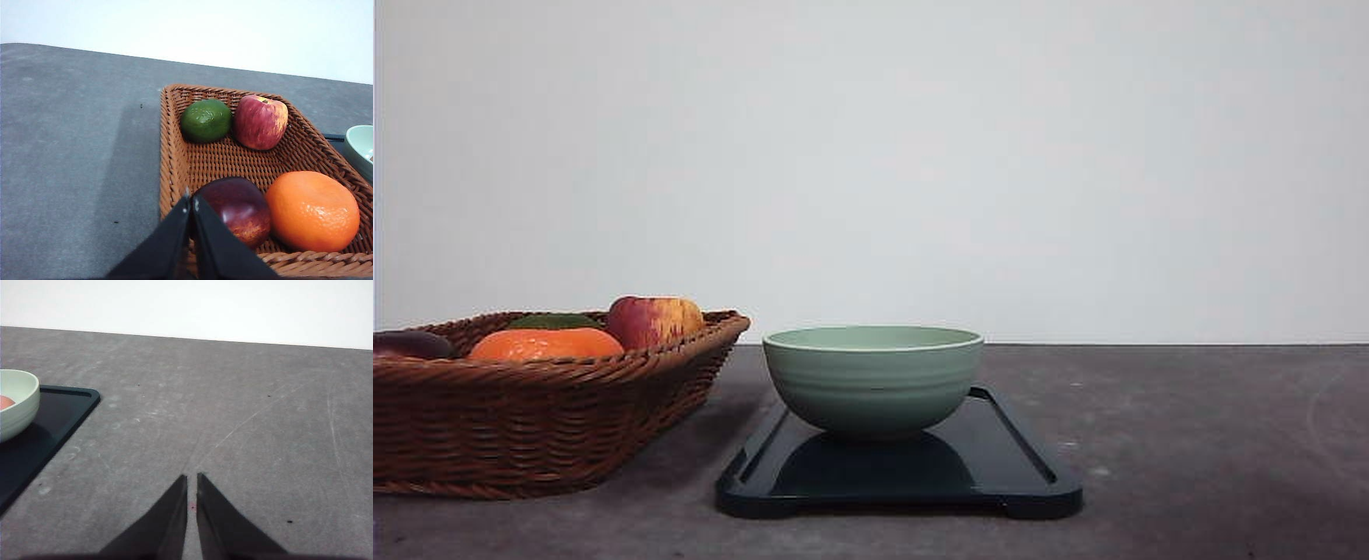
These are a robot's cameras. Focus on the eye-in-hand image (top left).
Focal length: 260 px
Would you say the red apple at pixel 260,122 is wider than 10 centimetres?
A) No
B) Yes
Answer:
A)
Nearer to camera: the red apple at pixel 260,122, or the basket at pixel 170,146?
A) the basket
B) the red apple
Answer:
A)
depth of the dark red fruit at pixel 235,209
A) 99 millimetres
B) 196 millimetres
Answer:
B)
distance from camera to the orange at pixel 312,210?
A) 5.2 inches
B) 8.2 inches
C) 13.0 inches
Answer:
B)
